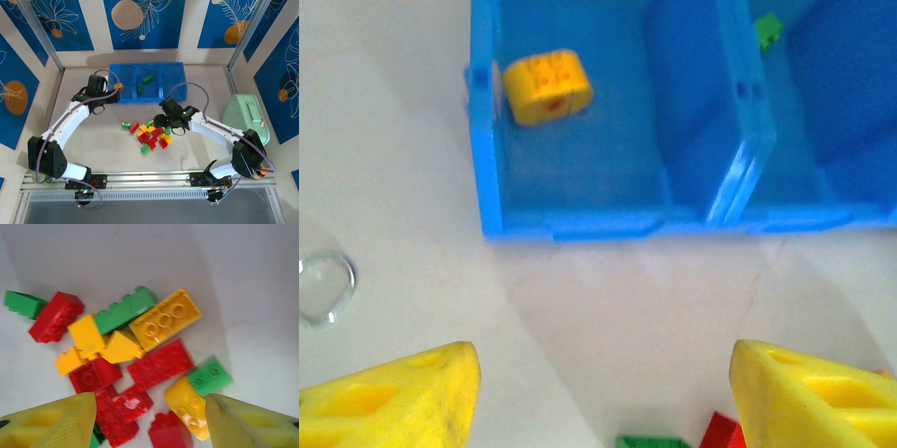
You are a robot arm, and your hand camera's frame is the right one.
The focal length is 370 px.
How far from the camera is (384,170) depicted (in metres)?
0.265

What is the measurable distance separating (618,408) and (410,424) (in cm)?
22.1

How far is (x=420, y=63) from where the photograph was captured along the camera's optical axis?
0.290 metres

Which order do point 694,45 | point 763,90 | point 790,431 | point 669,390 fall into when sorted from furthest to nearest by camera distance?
1. point 669,390
2. point 694,45
3. point 763,90
4. point 790,431

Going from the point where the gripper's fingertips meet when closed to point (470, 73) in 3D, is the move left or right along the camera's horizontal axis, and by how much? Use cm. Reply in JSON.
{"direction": "left", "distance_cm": 6.4}

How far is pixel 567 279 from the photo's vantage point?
0.892 ft

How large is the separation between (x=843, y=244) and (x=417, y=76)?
1.278 ft

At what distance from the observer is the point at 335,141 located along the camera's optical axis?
0.262 meters

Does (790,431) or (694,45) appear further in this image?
(694,45)

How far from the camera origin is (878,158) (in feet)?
0.920

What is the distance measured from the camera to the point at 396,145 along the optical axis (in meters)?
0.270

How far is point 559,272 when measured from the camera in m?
0.272

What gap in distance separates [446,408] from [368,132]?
0.849 ft

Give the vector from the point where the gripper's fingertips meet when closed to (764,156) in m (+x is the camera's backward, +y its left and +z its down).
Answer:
(-0.115, -0.093, -0.073)

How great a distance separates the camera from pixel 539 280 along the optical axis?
268 millimetres

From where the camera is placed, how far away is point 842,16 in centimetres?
30.8

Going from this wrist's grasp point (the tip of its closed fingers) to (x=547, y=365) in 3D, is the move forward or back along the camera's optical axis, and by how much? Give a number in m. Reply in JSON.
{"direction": "forward", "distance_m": 0.161}

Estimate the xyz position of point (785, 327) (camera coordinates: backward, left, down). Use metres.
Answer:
(-0.297, -0.152, 0.085)

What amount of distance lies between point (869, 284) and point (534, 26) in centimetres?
37.1

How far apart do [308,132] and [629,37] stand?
267 millimetres

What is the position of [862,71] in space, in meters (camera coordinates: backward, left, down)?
(-0.292, -0.212, -0.122)

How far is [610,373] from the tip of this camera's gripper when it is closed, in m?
0.183

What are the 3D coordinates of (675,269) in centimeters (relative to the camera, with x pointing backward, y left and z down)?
(-29.0, -6.1, 3.7)

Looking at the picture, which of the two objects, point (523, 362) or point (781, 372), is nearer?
point (781, 372)

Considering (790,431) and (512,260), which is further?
(512,260)

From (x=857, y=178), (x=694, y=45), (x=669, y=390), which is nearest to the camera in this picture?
(x=694, y=45)

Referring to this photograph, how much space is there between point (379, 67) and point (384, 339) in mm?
205
